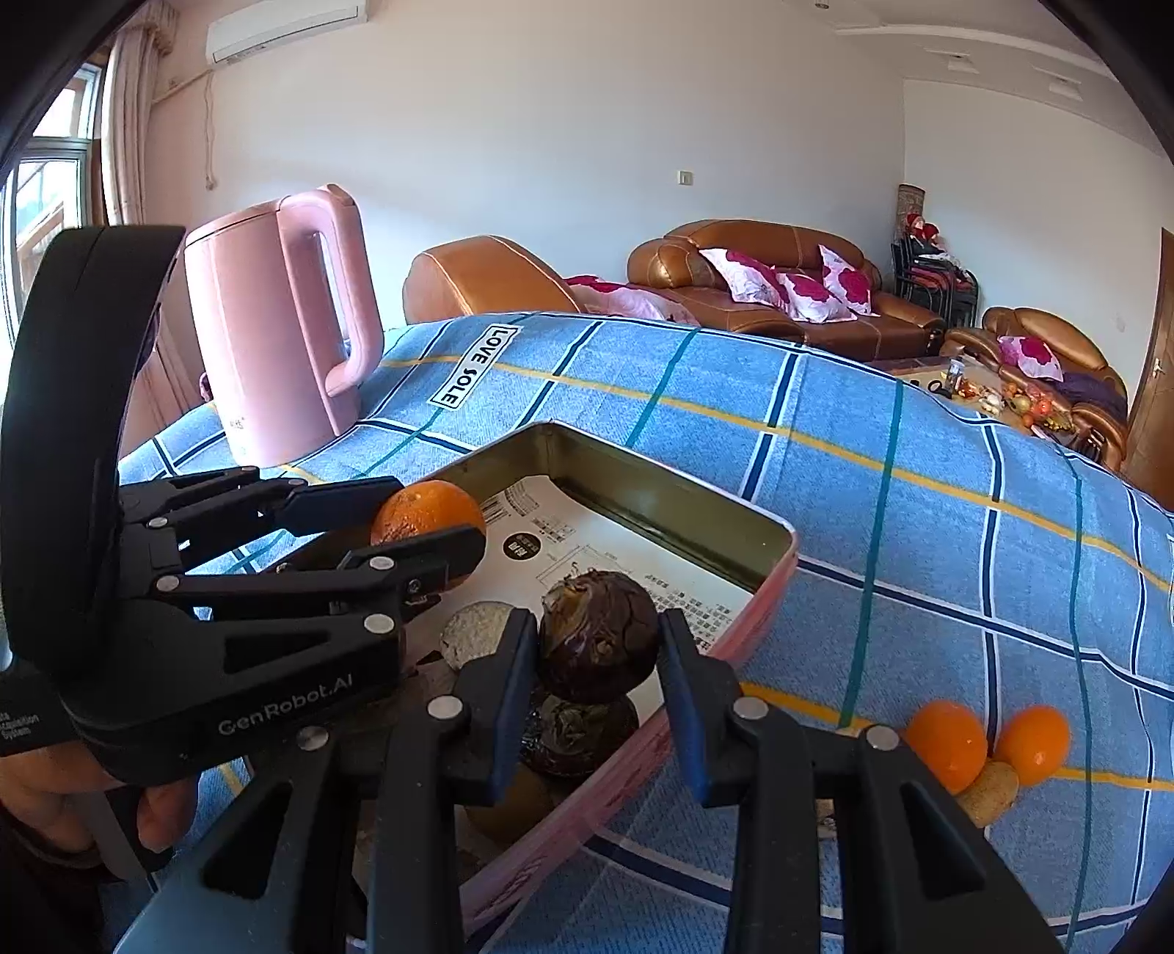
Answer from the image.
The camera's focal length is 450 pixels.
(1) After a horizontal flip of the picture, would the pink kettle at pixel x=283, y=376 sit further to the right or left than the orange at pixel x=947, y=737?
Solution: Right.
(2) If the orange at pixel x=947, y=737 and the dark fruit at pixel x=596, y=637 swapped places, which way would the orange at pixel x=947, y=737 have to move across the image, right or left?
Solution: Left.
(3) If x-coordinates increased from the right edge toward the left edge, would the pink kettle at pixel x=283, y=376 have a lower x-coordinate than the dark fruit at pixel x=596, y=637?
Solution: No.
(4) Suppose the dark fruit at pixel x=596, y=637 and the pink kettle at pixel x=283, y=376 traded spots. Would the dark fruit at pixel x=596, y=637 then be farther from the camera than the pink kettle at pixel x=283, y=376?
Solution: Yes.
